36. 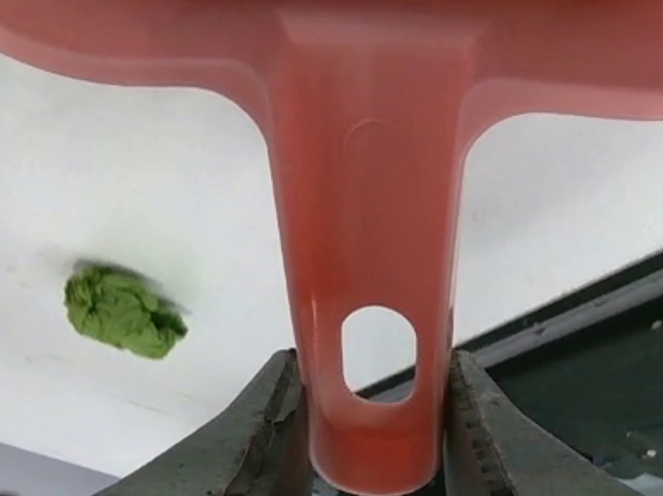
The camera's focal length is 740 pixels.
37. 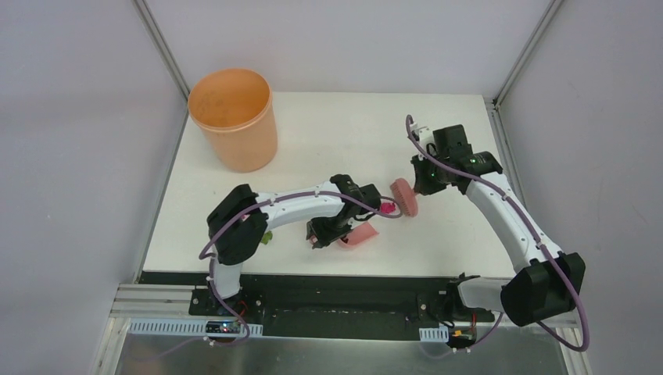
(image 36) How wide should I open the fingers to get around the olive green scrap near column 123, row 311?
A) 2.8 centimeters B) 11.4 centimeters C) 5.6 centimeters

A

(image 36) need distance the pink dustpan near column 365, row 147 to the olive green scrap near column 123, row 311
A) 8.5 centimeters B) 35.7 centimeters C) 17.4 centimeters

C

